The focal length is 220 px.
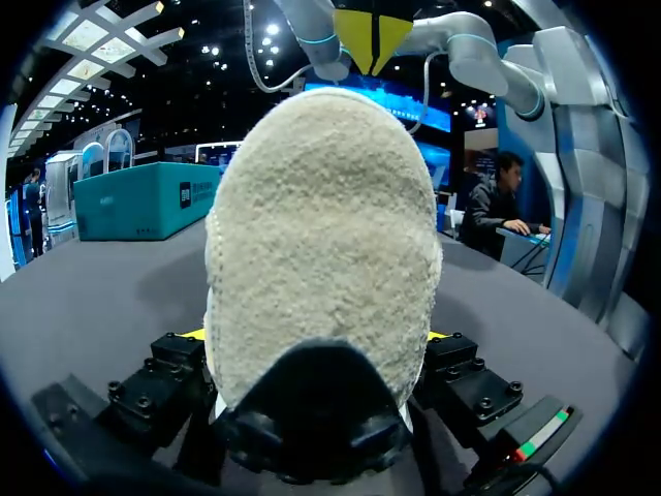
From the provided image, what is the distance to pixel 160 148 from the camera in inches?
160.87

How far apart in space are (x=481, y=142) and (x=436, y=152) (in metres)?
1.177

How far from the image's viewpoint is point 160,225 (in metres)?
0.307

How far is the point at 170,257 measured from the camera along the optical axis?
0.252 m

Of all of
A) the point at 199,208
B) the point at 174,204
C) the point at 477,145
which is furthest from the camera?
the point at 477,145

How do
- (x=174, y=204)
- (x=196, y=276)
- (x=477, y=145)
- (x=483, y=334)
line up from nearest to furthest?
(x=483, y=334) < (x=196, y=276) < (x=174, y=204) < (x=477, y=145)

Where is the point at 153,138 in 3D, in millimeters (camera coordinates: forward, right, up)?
(3918, -4503, 2867)

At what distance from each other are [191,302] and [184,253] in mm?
142

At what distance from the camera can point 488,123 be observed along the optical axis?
2.845 metres

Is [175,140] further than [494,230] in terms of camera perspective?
Yes

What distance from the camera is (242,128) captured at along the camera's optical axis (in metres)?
4.509

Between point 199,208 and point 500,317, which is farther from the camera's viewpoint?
point 199,208

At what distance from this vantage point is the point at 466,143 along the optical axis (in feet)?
11.109

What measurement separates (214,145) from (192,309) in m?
5.631

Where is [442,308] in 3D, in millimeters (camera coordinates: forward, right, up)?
(180, 113, -58)

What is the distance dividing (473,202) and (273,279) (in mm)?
1581

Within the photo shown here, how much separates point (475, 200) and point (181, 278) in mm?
1573

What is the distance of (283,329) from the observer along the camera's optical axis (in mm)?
50

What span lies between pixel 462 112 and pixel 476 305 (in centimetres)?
513.2

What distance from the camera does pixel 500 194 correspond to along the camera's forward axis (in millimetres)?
1082

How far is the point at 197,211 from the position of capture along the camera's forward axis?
1.536 ft

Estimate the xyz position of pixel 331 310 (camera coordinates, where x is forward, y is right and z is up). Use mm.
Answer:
(51, 2, -15)

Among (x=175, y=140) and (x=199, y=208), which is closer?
(x=199, y=208)
